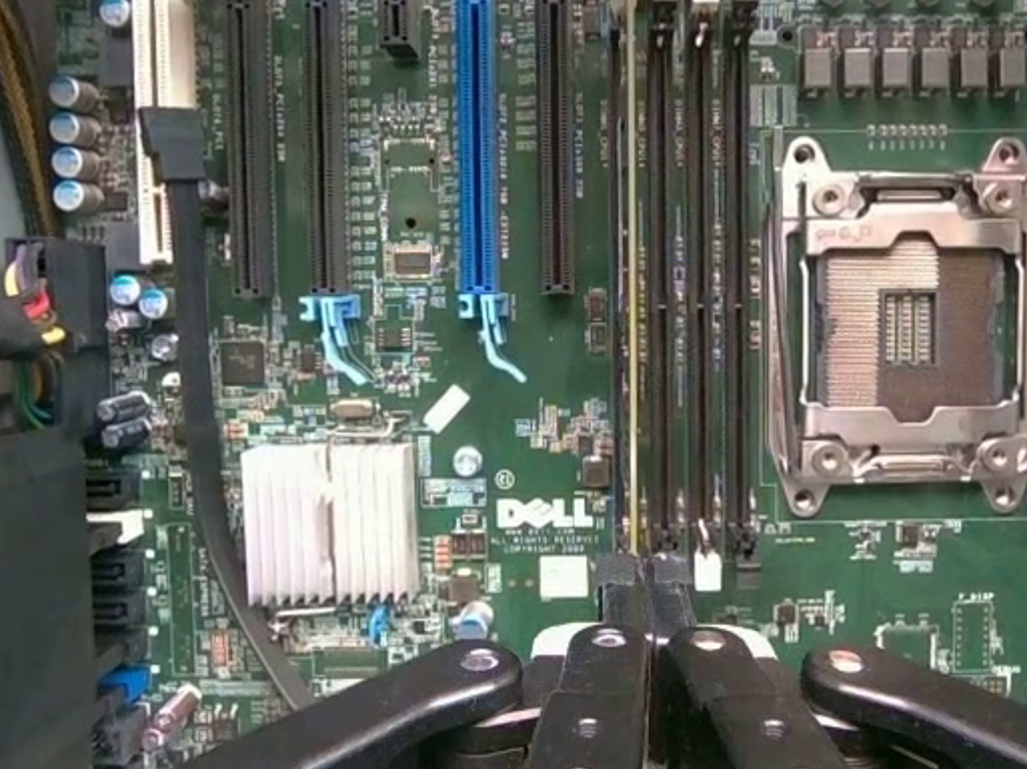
In this image, is the heatsink at pixel (329, 523) narrower than 10 cm?
yes

Could you estimate how far the CPU socket at pixel (915, 329) is from the camera? [cm]
21.5 cm

How far from the camera would you say the motherboard at pixel (459, 109) is? [cm]
20.8 cm

